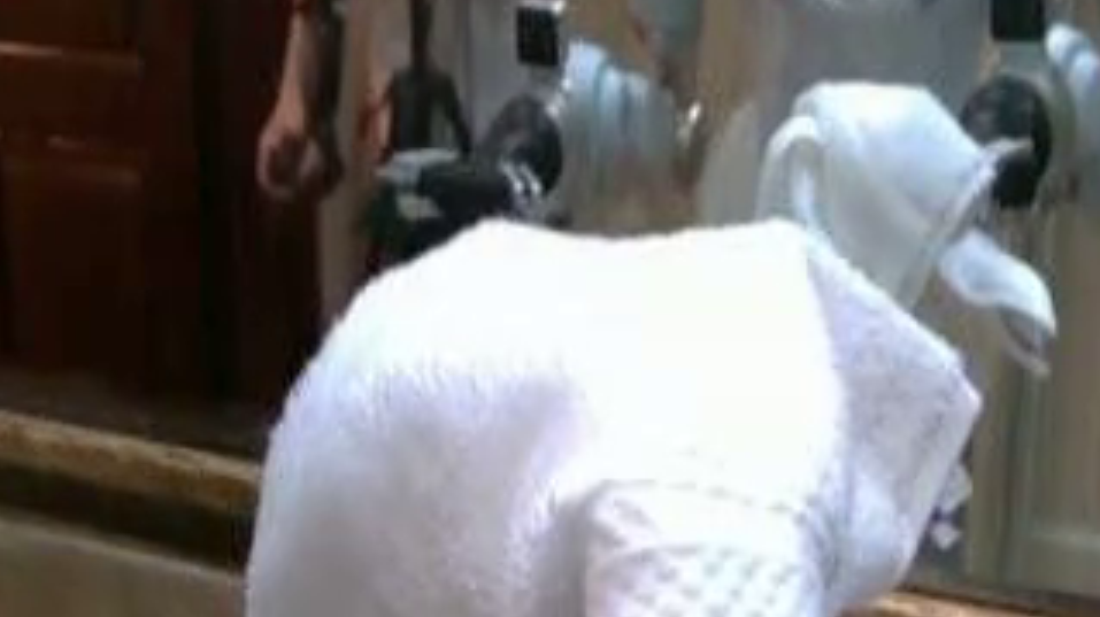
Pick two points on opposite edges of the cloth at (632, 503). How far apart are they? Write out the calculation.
Physical size ≈ 11.7 cm
Edge pixels: (285, 417), (904, 572)
Apparent size = sqrt((904 - 285)^2 + (572 - 417)^2) = 638 px
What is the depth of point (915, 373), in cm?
21.4
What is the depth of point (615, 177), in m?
1.004
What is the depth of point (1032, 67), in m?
0.750
